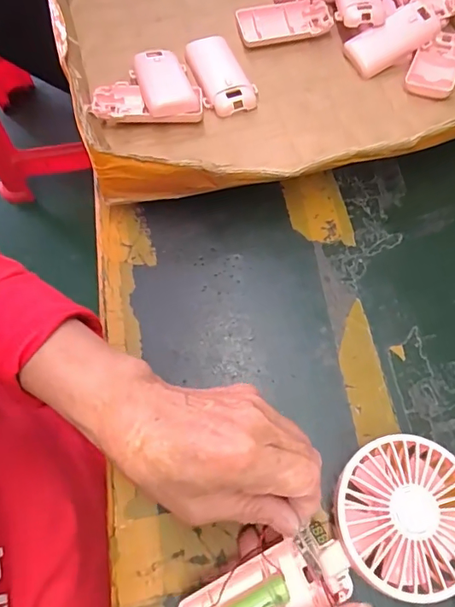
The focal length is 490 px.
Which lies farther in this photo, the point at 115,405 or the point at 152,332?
the point at 152,332

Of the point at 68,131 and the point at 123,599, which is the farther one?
the point at 68,131

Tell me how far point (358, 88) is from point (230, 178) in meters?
0.19

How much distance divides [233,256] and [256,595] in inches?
9.14

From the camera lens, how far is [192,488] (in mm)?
257

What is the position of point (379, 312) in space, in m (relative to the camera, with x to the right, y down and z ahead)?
(0.122, 0.006, 0.377)

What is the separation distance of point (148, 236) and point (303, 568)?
265mm

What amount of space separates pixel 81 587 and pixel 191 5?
0.50m

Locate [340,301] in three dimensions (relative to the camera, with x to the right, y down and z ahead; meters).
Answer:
(0.091, -0.002, 0.380)

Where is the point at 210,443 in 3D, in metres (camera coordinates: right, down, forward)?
(-0.008, 0.071, 0.256)

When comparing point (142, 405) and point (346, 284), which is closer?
point (142, 405)

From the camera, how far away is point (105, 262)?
40.1 centimetres

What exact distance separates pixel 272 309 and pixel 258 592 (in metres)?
0.19

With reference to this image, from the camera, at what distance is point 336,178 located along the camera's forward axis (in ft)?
1.38

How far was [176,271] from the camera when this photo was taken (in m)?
0.40

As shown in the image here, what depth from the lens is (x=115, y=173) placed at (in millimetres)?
360

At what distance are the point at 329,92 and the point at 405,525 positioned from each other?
372 mm

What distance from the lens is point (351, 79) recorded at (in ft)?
1.49

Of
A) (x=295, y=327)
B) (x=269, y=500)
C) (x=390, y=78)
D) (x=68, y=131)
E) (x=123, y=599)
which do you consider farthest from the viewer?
(x=68, y=131)

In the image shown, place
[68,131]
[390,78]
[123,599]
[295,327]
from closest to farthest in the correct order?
1. [123,599]
2. [295,327]
3. [390,78]
4. [68,131]

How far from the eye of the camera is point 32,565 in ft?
1.04

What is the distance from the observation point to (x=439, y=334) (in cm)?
36.8

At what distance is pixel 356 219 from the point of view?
40.7cm
